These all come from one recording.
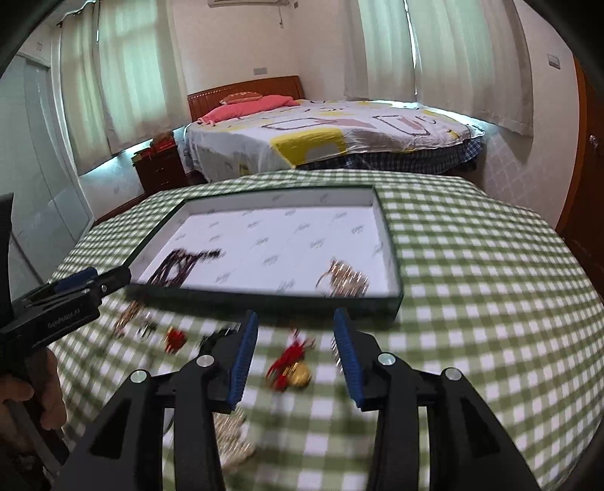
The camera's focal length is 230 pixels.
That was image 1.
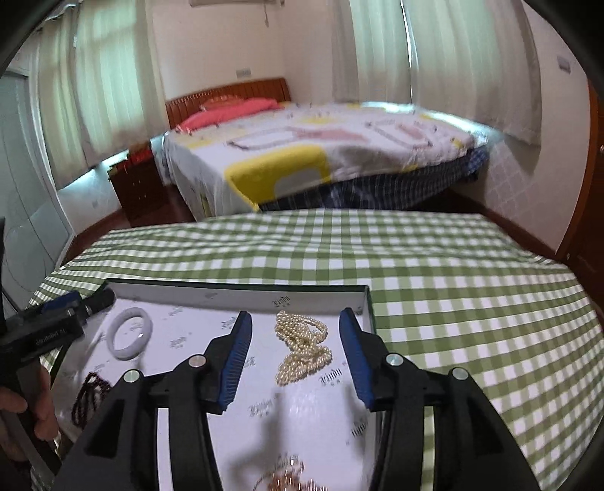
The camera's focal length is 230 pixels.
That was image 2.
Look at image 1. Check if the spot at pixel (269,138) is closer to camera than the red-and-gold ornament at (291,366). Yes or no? No.
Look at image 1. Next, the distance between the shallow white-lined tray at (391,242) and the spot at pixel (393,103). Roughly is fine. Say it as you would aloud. One thousand eight hundred sixty-six millimetres.
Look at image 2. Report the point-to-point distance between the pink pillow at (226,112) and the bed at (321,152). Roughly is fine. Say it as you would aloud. One thousand six hundred ninety-five millimetres.
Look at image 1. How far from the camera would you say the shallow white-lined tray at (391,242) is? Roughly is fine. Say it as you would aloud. Two hundred nineteen millimetres.
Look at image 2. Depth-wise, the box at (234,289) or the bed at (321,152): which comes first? The box.
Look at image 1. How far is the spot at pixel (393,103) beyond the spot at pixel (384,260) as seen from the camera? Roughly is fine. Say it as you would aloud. One thousand one hundred seventy-six millimetres.
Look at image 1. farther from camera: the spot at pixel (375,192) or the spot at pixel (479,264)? The spot at pixel (375,192).
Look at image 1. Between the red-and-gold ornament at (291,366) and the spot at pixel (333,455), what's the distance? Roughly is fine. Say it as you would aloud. Seventy-seven millimetres.
